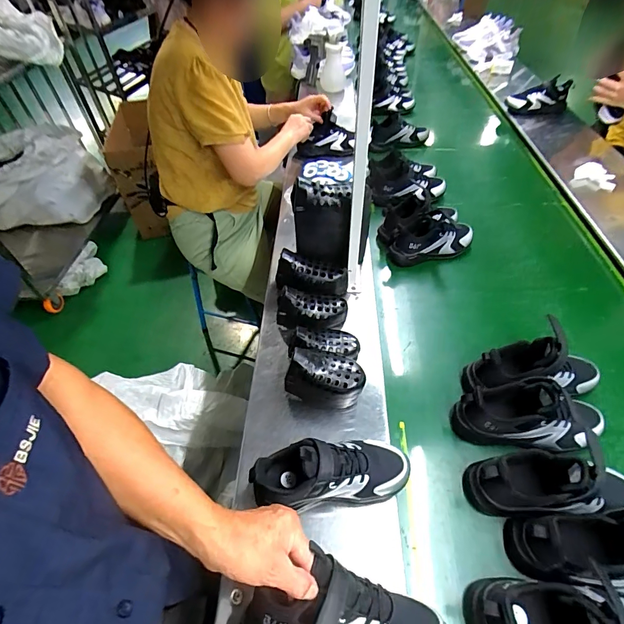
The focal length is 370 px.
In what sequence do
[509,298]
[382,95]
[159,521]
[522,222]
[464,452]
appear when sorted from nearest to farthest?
[159,521]
[464,452]
[509,298]
[522,222]
[382,95]

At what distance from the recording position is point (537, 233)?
3.186 ft

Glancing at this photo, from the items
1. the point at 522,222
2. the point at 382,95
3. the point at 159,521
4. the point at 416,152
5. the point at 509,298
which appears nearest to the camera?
the point at 159,521

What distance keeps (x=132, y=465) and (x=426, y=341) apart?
57.1cm

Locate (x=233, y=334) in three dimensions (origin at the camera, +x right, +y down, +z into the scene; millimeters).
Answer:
(-368, 107, 1713)

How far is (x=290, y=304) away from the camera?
2.322 feet

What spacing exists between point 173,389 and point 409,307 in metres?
0.798

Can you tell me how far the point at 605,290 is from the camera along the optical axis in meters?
0.798

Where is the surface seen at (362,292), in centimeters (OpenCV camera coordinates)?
(11.3, -4.3, 81.9)

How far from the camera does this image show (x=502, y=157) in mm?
1223

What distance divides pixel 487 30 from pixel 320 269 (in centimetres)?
167.1

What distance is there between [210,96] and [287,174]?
564 millimetres

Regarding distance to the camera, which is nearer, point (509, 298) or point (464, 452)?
point (464, 452)

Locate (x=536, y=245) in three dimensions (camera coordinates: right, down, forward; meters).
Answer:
(0.577, -0.172, 0.942)

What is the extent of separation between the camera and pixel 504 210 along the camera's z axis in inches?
40.54

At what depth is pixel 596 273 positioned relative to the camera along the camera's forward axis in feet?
2.733

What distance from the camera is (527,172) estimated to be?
1131 mm

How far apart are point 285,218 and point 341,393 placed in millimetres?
590

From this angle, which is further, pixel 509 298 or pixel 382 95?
pixel 382 95

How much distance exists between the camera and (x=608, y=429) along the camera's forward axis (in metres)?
0.614

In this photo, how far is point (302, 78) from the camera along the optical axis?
1701 millimetres

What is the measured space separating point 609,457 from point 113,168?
87.42 inches

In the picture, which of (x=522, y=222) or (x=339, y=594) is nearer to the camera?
(x=339, y=594)
